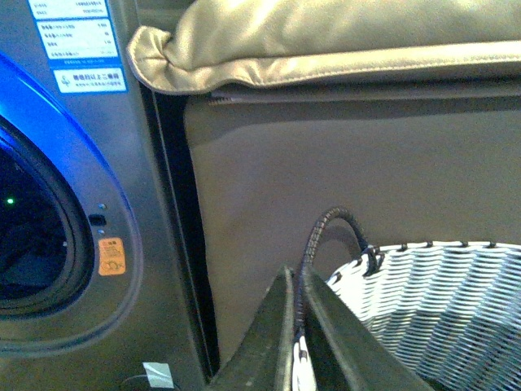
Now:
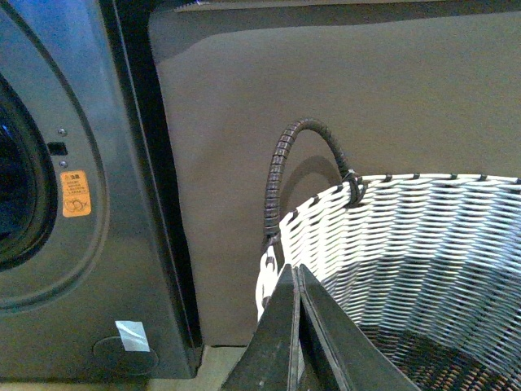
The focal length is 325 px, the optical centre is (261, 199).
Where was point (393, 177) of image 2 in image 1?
[408, 246]
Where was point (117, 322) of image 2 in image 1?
[145, 364]
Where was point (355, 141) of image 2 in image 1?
[373, 214]
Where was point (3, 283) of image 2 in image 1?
[39, 328]
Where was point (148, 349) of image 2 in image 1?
[172, 386]
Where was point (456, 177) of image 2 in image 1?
[467, 245]
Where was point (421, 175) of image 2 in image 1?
[434, 243]
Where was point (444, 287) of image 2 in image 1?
[453, 338]
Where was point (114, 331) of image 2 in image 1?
[141, 370]
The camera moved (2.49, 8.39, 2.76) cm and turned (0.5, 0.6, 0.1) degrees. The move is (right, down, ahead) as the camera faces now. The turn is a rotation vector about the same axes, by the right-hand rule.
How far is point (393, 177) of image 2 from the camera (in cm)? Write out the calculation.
In image 1: (408, 246)
Lens distortion: small
Without the rotation = (408, 246) rotated by (-0.5, -0.6, -0.1) degrees = (404, 248)
Shift in y = 248 - 177 = 71 px
Pixels from centre = 248 - 199 = 49 px
Depth = (focal length * move down - pixels from centre * move ahead) / shift = (325 * 8.39 - 49 * 2.76) / 71 = (2726.75 - 135.24) / 71 = 2591.51 / 71 = 36.5 cm
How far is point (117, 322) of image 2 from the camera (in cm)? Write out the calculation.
In image 1: (145, 364)
Lens distortion: small
Without the rotation = (145, 364) rotated by (-0.5, -0.6, -0.1) degrees = (141, 368)
Shift in y = 368 - 322 = 46 px
Pixels from centre = 368 - 199 = 169 px
Depth = (focal length * move down - pixels from centre * move ahead) / shift = (325 * 8.39 - 169 * 2.76) / 46 = (2726.75 - 466.44) / 46 = 2260.31 / 46 = 49.1 cm
